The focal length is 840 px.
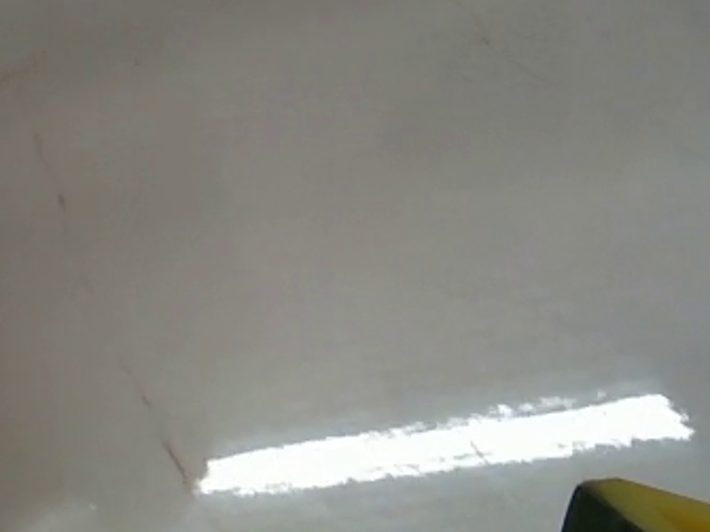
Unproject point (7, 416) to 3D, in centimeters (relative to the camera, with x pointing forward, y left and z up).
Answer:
(22.7, 9.8, -4.2)

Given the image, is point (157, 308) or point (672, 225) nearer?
point (672, 225)

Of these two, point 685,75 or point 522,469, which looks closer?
point 685,75

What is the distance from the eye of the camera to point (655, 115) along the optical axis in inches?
7.20

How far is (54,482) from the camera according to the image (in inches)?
9.03

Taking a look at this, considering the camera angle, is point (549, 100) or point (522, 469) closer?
point (549, 100)

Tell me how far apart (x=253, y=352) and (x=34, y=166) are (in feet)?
0.244

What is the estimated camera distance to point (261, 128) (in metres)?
0.196

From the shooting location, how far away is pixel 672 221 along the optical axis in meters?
0.188

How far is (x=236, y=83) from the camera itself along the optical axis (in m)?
0.195

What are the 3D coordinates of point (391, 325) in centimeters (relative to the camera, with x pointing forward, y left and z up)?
(20.3, -0.8, -1.4)

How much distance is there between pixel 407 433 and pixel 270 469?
0.038 metres

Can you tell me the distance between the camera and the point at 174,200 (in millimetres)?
204

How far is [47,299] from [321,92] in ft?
0.303

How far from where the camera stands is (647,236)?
189mm

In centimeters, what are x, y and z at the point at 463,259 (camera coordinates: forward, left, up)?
(19.7, -2.4, 0.2)

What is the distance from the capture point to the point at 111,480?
22.6 centimetres

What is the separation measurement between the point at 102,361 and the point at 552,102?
0.426 ft

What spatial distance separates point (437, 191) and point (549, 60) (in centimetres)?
3.8

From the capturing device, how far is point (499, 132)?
0.188 meters

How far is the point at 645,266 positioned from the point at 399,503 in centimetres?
8.3
